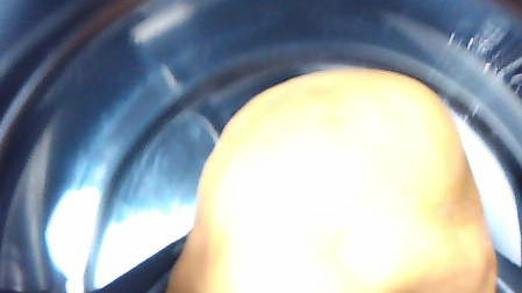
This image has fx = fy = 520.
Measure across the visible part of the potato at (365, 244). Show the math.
True size ≈ 5.4 cm
Endpoints: (185, 244), (492, 244)
Size in the image = 492 − 185 = 307 px
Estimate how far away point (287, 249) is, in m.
0.08
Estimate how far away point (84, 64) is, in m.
0.14
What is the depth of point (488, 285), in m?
0.09
